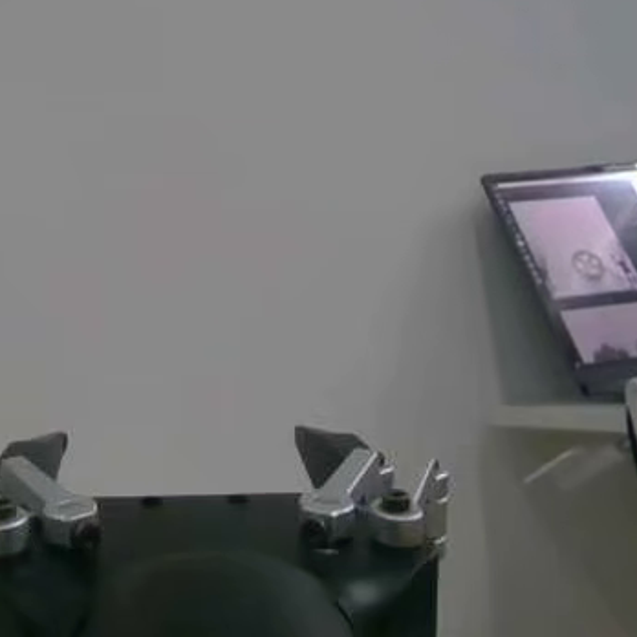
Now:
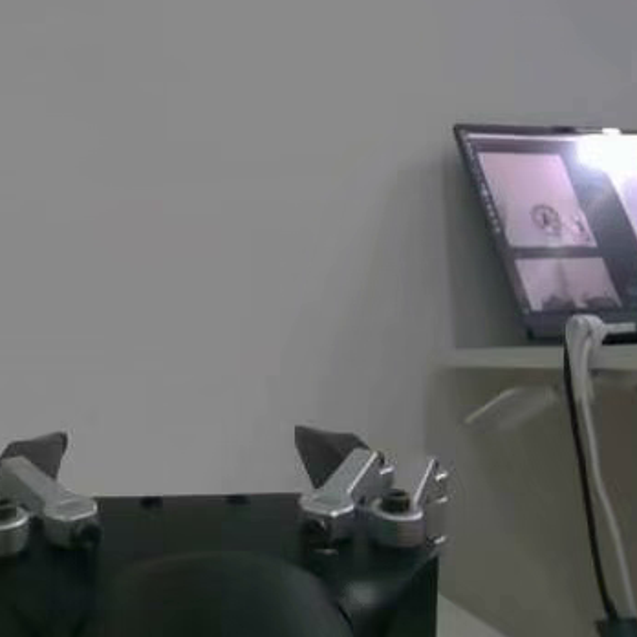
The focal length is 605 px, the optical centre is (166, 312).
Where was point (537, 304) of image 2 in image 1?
[588, 357]
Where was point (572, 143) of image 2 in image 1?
[605, 182]
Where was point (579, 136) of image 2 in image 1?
[612, 174]
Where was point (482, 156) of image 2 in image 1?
[514, 206]
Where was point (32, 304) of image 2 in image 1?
[71, 393]
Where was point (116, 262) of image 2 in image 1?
[152, 344]
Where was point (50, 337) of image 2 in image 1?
[91, 425]
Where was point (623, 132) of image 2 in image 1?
out of view
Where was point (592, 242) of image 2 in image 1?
out of view
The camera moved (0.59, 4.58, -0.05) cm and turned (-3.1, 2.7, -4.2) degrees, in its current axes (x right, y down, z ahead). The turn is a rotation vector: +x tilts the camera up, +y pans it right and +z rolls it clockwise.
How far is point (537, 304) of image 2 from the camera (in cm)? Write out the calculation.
In image 1: (588, 357)
Lens distortion: small
Without the rotation = (588, 357) rotated by (3.1, -2.7, 4.2) degrees = (542, 352)
Disparity in y = 352 - 304 = 48 px
Pixels from centre = 352 - 312 = 40 px
Depth = (focal length · move down - pixels from centre · move ahead) / disparity = (605 · 4.58 - 40 · (-0.05)) / 48 = (2770.9 - (-2)) / 48 = 2772.9 / 48 = 57.8 cm
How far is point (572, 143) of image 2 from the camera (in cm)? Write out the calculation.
In image 1: (605, 182)
Lens distortion: too large to triangulate
Depth by eye ≈ 66.2 cm
